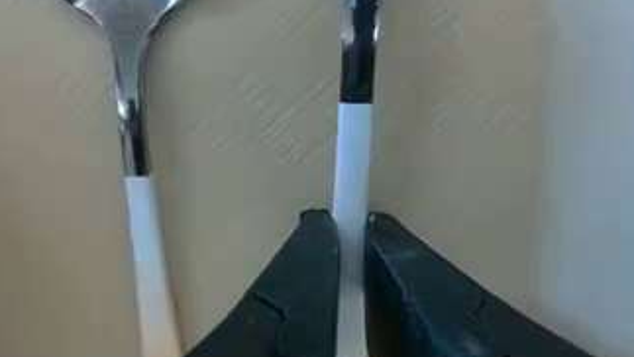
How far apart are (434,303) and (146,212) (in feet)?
0.213

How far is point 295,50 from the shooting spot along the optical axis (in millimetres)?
110

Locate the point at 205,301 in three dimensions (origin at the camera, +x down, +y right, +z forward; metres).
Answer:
(0.025, -0.023, 0.131)

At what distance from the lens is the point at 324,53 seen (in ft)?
0.361

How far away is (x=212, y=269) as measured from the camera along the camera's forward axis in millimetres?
128

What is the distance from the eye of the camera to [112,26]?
0.104m

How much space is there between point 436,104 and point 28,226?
0.083 metres

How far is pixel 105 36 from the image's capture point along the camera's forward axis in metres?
0.109

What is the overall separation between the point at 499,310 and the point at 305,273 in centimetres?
2.4

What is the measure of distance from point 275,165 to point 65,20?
45 millimetres

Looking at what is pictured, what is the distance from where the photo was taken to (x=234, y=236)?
0.125 m

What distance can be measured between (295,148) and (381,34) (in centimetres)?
2.6

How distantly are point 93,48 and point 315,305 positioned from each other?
6.6cm

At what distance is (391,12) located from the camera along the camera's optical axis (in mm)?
108

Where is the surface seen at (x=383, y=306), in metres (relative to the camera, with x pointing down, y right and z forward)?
(0.017, 0.009, 0.086)

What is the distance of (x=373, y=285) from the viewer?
90 millimetres

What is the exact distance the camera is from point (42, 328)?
136 mm

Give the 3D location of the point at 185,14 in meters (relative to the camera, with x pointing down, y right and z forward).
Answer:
(-0.029, -0.023, 0.109)
